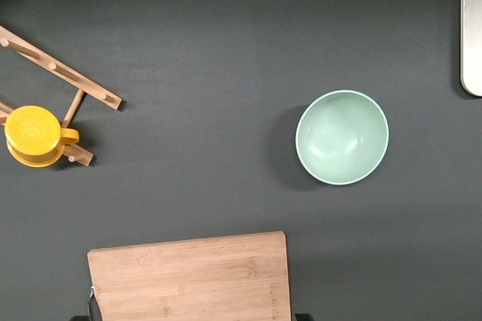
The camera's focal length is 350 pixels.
> For a 6 centimeters opening, is the mint-green bowl at (x=341, y=135) narrow enough?
no
> Kindly provide the distance between the yellow cup at (x=37, y=140) and the mint-green bowl at (x=341, y=135). [cm] No need to be exact.
44 centimeters
